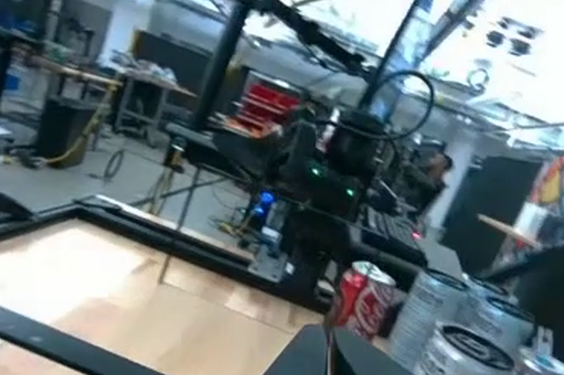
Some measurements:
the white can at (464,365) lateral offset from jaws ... right 10.5 cm
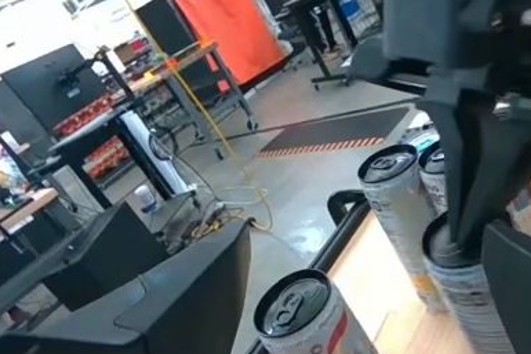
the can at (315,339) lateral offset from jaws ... left 1.7 cm
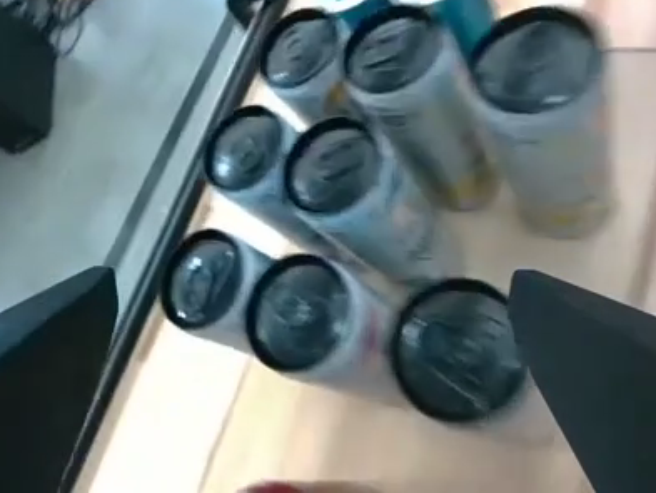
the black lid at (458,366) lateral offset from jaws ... right 6.1 cm
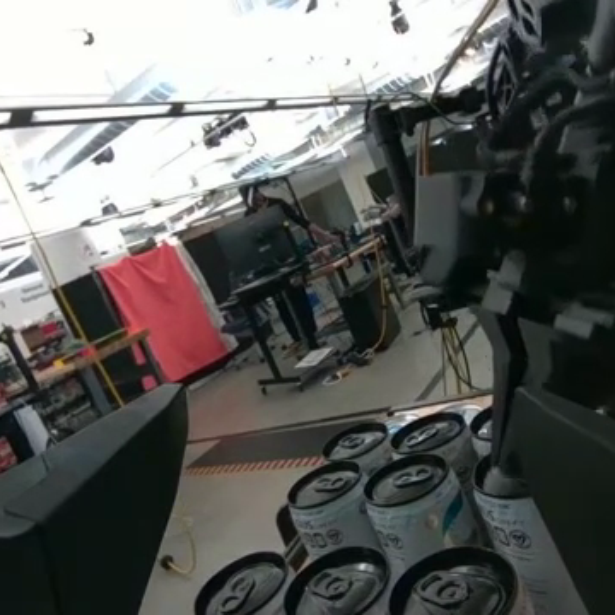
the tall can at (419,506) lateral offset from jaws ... right 5.5 cm
